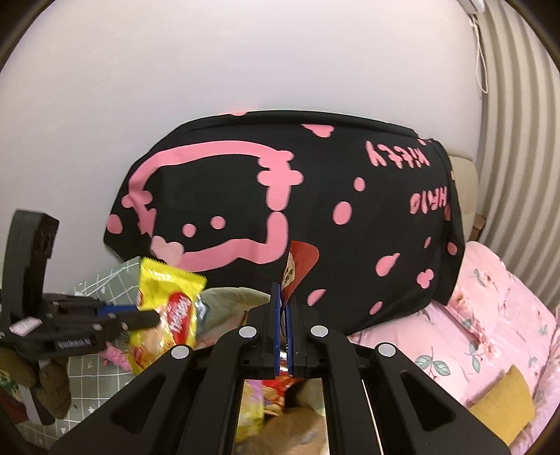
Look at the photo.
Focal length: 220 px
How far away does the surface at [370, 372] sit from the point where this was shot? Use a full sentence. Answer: The distance from the camera to the surface at [370, 372] is 6.3 cm.
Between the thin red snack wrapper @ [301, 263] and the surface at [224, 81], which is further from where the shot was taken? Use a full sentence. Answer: Between the surface at [224, 81] and the thin red snack wrapper @ [301, 263], the greater distance from the camera belongs to the surface at [224, 81].
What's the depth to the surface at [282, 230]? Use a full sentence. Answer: Along the camera's viewing axis, the surface at [282, 230] is 33.0 cm out.
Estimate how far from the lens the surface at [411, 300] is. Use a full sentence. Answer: Looking through the camera, the surface at [411, 300] is about 60.0 cm away.
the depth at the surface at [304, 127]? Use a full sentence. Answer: The distance between the lens and the surface at [304, 127] is 38.3 cm.
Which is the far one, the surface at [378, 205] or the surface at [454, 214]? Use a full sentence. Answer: Seen from the camera, of the surface at [378, 205] and the surface at [454, 214] the further one is the surface at [454, 214].
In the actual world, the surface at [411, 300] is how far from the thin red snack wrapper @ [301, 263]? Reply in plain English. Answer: Straight-line distance, the surface at [411, 300] to the thin red snack wrapper @ [301, 263]: 67.8 cm.
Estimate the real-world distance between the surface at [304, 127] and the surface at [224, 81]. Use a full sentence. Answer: Measured in 3D, the distance from the surface at [304, 127] to the surface at [224, 81] is 17.9 cm.
